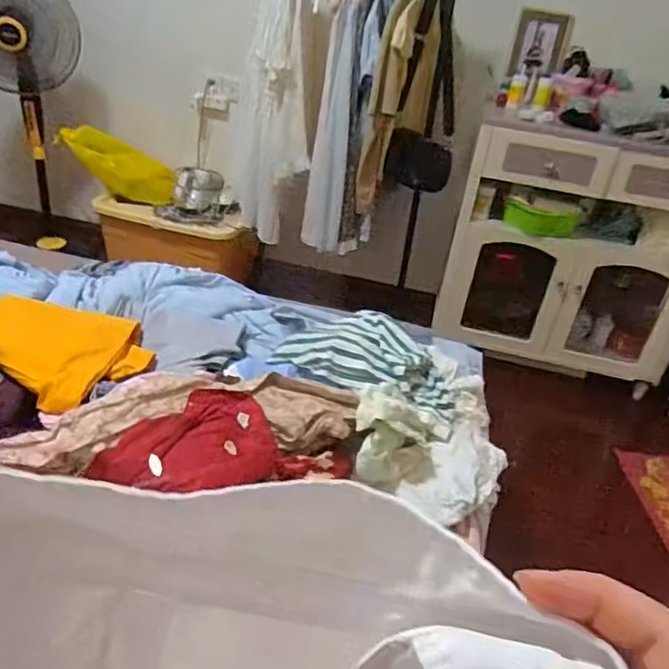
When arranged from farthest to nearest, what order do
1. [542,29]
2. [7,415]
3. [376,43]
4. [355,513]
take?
[542,29] > [376,43] > [7,415] > [355,513]

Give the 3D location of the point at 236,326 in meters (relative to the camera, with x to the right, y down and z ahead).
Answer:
(-0.230, -0.020, 1.344)

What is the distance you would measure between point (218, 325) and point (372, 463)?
563 mm

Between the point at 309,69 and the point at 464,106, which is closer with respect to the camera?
the point at 309,69

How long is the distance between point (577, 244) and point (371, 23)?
41.52 inches

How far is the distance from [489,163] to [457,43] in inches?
21.48

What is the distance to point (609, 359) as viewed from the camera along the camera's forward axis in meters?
2.259

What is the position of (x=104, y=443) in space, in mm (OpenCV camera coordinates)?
(-354, 167, 880)

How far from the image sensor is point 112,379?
1.060 metres

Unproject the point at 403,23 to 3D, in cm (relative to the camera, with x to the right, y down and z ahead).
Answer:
(22.5, -100.5, 185.6)

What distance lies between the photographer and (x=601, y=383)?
229.2 centimetres

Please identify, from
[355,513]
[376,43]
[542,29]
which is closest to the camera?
[355,513]

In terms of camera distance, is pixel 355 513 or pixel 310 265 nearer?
pixel 355 513

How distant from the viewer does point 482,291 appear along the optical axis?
87.84 inches

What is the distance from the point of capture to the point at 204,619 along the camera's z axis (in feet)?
0.755

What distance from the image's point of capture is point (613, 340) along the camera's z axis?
2.277m

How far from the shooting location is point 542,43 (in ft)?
7.094

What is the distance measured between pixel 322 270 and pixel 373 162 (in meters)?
0.467

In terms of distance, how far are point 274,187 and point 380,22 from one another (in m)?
0.698

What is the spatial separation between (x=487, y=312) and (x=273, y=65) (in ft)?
3.980

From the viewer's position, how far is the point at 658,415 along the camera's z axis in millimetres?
2171

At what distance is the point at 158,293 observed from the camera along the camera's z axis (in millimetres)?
1332
